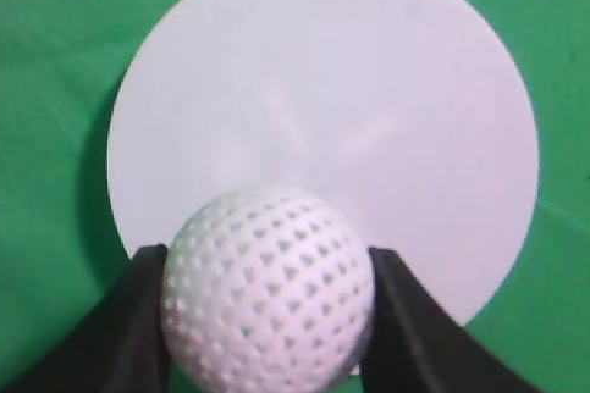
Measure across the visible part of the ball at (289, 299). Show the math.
Real span: about 3.5 cm
Edges: (161, 299), (373, 299)
Span in pixels = 373 - 161 = 212 px
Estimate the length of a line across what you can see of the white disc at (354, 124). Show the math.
Real span: about 11.7 cm
Edges: (126, 78), (538, 162)
Span in pixels = sqrt((538 - 126)^2 + (162 - 78)^2) = 420 px
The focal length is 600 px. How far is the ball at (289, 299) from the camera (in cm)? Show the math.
Depth = focal length * real span / span in pixels = 600 * 3.5 / 212 = 9.9 cm
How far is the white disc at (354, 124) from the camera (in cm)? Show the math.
Depth = focal length * real span / span in pixels = 600 * 11.7 / 420 = 16.7 cm
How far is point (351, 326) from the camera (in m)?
0.096
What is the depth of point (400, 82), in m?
0.167
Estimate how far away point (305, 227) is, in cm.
9.8
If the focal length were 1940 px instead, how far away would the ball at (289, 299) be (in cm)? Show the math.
Depth = focal length * real span / span in pixels = 1940 * 3.5 / 212 = 32.0 cm
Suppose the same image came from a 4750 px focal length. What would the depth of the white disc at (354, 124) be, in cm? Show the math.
Depth = focal length * real span / span in pixels = 4750 * 11.7 / 420 = 132.3 cm
